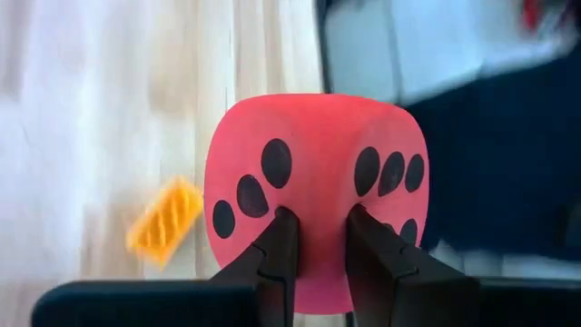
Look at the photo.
<question>Tell me the distance from the viewpoint to the surface at (33, 34). Use m. Just the number.</question>
<answer>0.222</answer>
<question>Give me the range from the camera to the pink-red die at (312, 185). Use m. Just the number.</question>
<answer>0.093</answer>
<question>Estimate the depth separation of the surface at (52, 252) relative to the surface at (349, 197). Use m. Just the number.</question>
<answer>0.109</answer>
